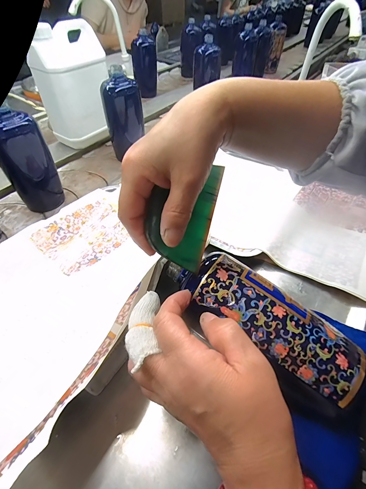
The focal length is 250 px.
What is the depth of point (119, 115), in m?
0.56
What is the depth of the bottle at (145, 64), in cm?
91.2
